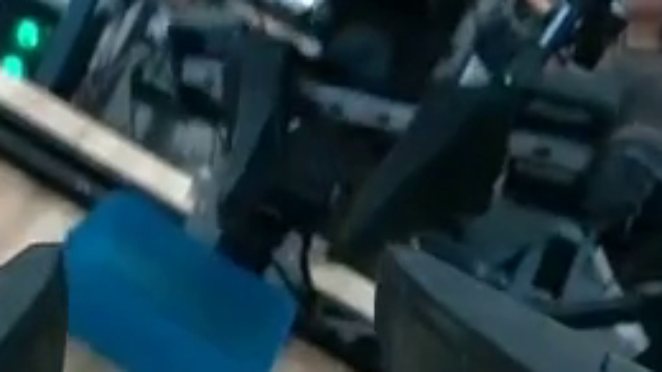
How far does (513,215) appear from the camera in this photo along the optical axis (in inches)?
14.24

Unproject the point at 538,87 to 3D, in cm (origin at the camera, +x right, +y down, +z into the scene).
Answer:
(7.6, -3.8, 33.4)

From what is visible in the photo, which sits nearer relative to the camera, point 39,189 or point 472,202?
point 472,202

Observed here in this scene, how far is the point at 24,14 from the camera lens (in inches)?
86.42

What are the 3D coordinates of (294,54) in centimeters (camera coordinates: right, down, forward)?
(-1.7, -5.6, 35.5)

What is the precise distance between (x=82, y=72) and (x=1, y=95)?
1.60 meters

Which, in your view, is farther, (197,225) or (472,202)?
(197,225)

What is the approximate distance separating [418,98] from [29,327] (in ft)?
0.92

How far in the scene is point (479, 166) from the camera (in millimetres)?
326

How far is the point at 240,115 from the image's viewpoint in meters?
0.33

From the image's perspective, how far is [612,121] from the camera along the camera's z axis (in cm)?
34.0

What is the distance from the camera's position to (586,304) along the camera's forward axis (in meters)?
0.78

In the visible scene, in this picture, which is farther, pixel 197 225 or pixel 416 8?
pixel 197 225

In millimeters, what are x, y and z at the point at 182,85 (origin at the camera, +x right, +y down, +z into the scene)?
(-70, -47, 382)

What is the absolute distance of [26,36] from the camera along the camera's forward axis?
2207 millimetres

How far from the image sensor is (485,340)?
8.3 cm

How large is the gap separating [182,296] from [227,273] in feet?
0.15

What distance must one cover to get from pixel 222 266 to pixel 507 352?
0.64m

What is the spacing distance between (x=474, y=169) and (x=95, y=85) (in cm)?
251.3

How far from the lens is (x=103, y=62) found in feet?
8.83

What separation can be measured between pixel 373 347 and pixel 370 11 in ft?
1.68
